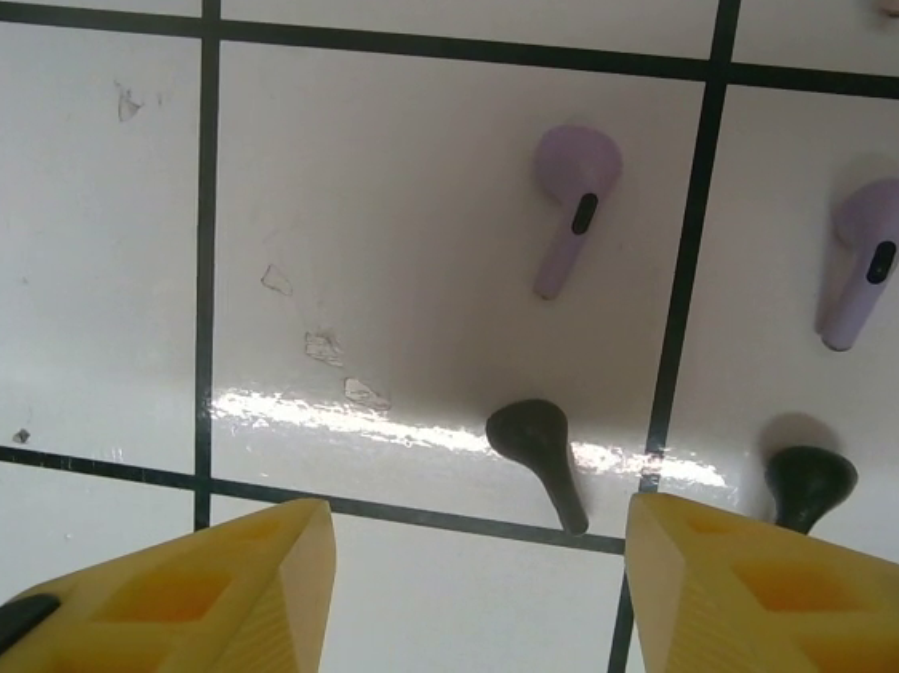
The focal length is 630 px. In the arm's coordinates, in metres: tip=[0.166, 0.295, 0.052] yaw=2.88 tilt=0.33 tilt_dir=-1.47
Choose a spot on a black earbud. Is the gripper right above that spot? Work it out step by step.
Black earbud: at (538, 453)
Going straight down, the gripper lands at: (498, 438)
Offset right in the image ≈ 0.008 m
Offset up in the image ≈ -0.003 m
Image right, in the arm's axes = (cos(yaw), sin(yaw)) = (cos(2.88), sin(2.88)) = (-0.966, 0.259)
Image up, in the arm's axes = (-sin(yaw), cos(yaw)) = (-0.259, -0.966)
Move = offset right × image right + offset up × image up = 0.008 × (-0.966, 0.259) + (-0.003) × (-0.259, -0.966) = (-0.007, 0.005) m
Target = tip + move = (0.166, 0.295) + (-0.007, 0.005) = (0.159, 0.300) m
Distance to move = √((-0.007)² + 0.005²) = 0.009 m
Lined up (within 0.02 m)? 0.009 < 0.02, so yes
